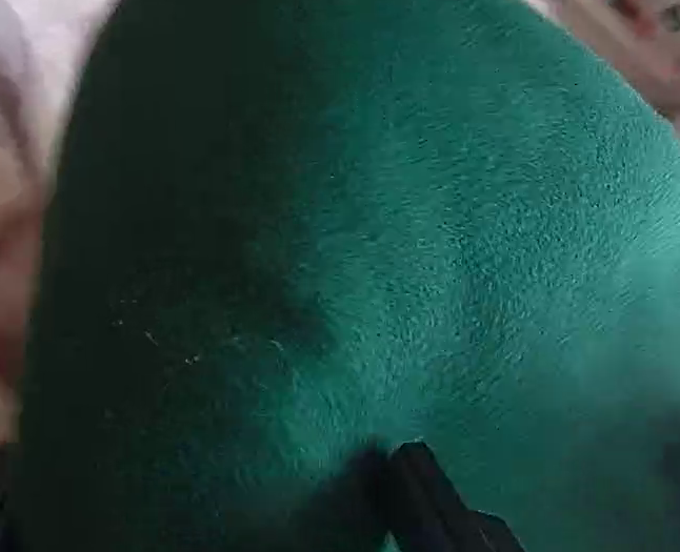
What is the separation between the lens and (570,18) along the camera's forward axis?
111.0 centimetres

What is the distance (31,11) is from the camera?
0.313 meters

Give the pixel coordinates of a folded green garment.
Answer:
(345, 325)

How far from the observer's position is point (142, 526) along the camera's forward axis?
0.089 m

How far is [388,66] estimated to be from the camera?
0.405ft

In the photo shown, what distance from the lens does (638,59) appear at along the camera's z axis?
1206 millimetres

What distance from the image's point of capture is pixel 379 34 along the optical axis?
12.3 centimetres

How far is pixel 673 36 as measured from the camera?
130.5 centimetres

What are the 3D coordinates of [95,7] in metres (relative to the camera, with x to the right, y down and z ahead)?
(-0.140, -0.162, 0.344)

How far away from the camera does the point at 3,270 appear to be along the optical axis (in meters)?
0.258
